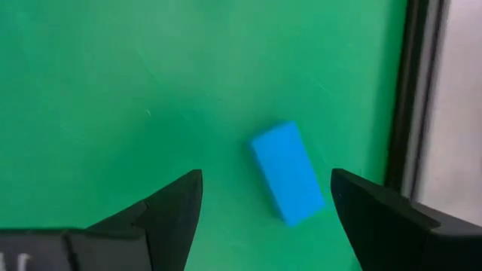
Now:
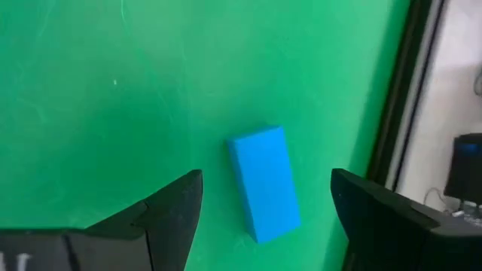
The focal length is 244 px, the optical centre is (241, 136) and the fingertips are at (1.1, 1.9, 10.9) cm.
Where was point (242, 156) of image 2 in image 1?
[260, 154]
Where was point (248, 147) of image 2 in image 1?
[265, 146]
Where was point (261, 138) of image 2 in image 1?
[277, 137]
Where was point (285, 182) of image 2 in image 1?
[304, 172]
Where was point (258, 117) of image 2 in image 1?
[274, 119]
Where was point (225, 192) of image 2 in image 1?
[250, 185]
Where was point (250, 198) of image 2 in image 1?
[272, 189]
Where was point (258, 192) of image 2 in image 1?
[279, 183]
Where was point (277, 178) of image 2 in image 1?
[295, 169]
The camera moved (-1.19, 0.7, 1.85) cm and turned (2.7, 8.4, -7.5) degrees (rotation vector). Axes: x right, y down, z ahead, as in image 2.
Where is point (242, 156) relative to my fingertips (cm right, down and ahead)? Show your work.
Same point in image 1: (260, 154)
Lens distortion: small
With the camera's turn undone = (260, 154) rotated by (-2.7, -8.4, 7.5) degrees = (221, 166)
Disparity in x = 221 - 242 = -21 px
Pixels from centre = 221 - 241 = -20 px
Depth = (focal length * move right - pixels from centre * move ahead) / disparity = (244 * (-1.19) - (-20) * 1.85) / (-21) = (-290.36 - (-37)) / (-21) = -253.36 / (-21) = 12.1 cm
Right of the camera = (x - centre x) * depth / focal length = (242 - 241) * 12.1 / 244 = 0.0 cm
Down from the camera = (y - centre y) * depth / focal length = (156 - 136) * 12.1 / 244 = 1.0 cm
Offset = (right, down, depth) - fingertips = (0.0, 1.0, 12.1) - (1.1, 1.9, 10.9) = (-1.1, -0.9, 1.2) cm
Would the fingertips close on that exact spot? maybe
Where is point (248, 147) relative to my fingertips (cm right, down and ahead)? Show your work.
Same point in image 1: (265, 146)
Lens distortion: small
With the camera's turn undone = (265, 146) rotated by (-2.7, -8.4, 7.5) degrees = (227, 158)
Disparity in x = 227 - 248 = -21 px
Pixels from centre = 227 - 241 = -14 px
Depth = (focal length * move right - pixels from centre * move ahead) / disparity = (244 * (-1.19) - (-14) * 1.85) / (-21) = (-290.36 - (-25.9)) / (-21) = -264.46 / (-21) = 12.6 cm
Right of the camera = (x - centre x) * depth / focal length = (248 - 241) * 12.6 / 244 = 0.4 cm
Down from the camera = (y - centre y) * depth / focal length = (147 - 136) * 12.6 / 244 = 0.6 cm
Offset = (right, down, depth) - fingertips = (0.4, 0.6, 12.6) - (1.1, 1.9, 10.9) = (-0.7, -1.3, 1.7) cm
Would the fingertips close on that exact spot? no
